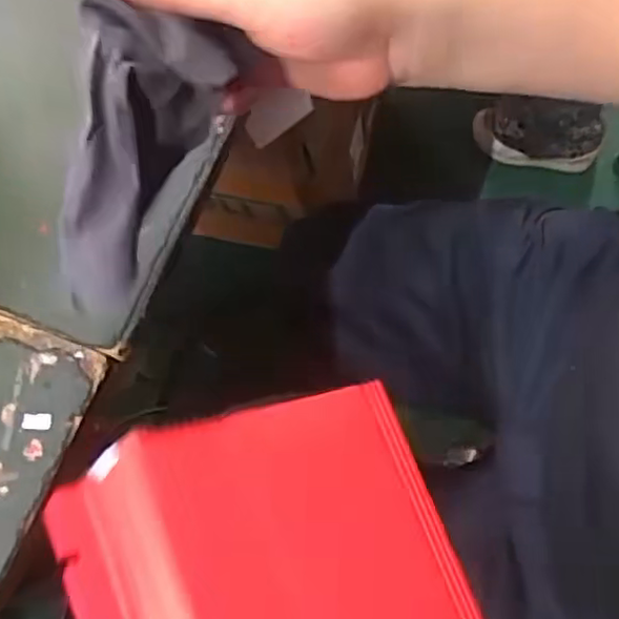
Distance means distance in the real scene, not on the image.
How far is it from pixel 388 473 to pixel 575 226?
0.287 metres

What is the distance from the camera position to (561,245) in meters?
0.480

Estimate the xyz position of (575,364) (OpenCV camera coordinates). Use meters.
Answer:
(0.162, 0.033, 0.378)

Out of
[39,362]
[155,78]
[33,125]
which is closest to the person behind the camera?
[155,78]

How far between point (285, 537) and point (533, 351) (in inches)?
9.39

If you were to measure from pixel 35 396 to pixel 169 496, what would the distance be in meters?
0.146

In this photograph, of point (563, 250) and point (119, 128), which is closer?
point (119, 128)

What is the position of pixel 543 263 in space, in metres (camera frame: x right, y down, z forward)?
(0.179, -0.035, 0.479)

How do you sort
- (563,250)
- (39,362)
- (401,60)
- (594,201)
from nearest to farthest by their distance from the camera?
(401,60), (39,362), (563,250), (594,201)

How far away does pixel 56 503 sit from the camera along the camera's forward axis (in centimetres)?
28.9

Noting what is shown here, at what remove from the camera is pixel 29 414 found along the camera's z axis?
0.365 m

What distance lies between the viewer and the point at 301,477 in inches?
11.66

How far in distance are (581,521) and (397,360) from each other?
28.6cm

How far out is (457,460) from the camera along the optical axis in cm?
97.1

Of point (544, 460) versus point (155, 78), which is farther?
point (544, 460)

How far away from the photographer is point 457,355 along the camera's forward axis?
572 mm

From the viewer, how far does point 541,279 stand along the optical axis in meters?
0.472

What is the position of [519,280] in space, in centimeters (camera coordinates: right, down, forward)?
(16.4, -2.3, 49.2)

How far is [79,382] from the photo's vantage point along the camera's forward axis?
14.49 inches

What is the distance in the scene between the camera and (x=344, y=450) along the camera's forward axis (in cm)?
31.2

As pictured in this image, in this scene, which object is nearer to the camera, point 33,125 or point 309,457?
point 309,457

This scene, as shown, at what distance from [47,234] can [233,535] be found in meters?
0.223

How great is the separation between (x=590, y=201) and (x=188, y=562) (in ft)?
3.202
